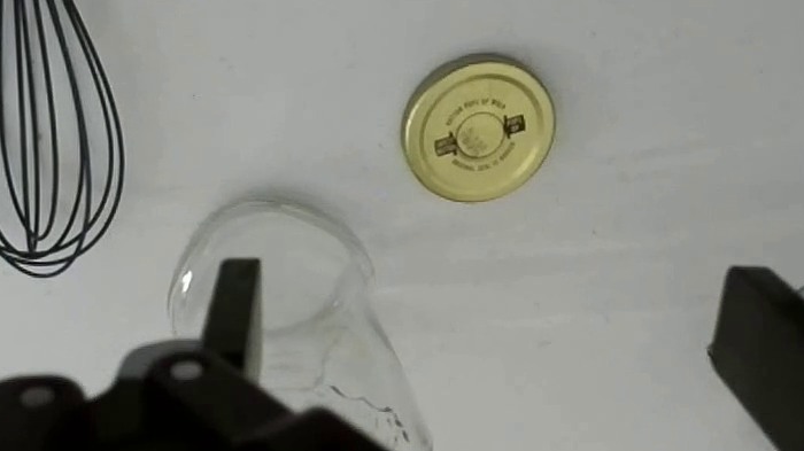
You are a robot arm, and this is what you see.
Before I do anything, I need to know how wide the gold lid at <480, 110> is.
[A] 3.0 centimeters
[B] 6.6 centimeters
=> [B]
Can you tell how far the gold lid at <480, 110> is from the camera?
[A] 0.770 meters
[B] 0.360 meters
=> [B]
